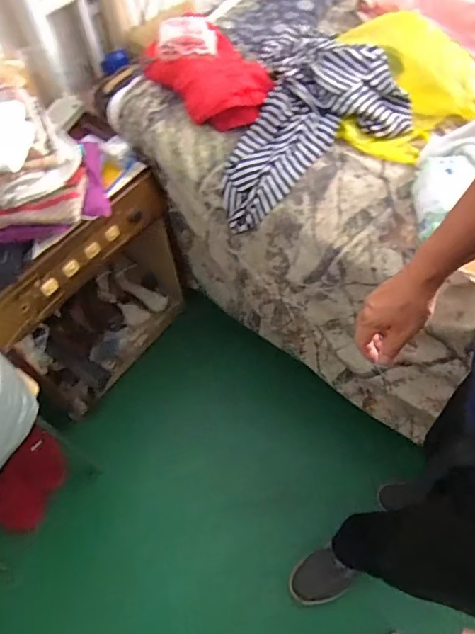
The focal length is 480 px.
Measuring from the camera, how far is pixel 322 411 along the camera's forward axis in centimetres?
144.5

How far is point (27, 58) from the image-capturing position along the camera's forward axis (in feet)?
3.409

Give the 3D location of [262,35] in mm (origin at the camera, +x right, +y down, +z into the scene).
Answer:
(61, -694, 1158)

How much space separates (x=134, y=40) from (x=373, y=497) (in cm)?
136.9

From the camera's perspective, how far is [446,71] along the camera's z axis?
1.016 meters

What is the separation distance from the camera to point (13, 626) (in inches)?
47.20

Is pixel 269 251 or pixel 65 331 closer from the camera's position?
pixel 269 251

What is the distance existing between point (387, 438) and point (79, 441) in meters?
0.860

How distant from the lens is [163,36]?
0.990 metres

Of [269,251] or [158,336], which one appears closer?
[269,251]

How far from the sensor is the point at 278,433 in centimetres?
143.1

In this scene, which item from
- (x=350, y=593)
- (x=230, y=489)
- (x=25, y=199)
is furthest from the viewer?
(x=230, y=489)

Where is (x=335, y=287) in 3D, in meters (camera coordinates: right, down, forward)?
(0.197, -0.060, 0.965)

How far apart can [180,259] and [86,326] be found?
379 mm

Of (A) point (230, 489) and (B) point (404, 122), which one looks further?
(A) point (230, 489)

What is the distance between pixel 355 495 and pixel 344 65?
3.530 feet

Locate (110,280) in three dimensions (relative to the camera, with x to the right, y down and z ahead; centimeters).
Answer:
(-40.0, -11.6, 150.1)

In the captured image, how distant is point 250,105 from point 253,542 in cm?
107.6

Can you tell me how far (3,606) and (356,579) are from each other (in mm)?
879

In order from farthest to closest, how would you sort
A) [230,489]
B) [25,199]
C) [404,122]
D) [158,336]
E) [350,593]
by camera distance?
[158,336]
[230,489]
[350,593]
[404,122]
[25,199]

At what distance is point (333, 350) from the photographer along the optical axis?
3.639 feet

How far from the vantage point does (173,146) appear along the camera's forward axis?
3.319 feet

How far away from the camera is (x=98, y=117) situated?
3.745 ft
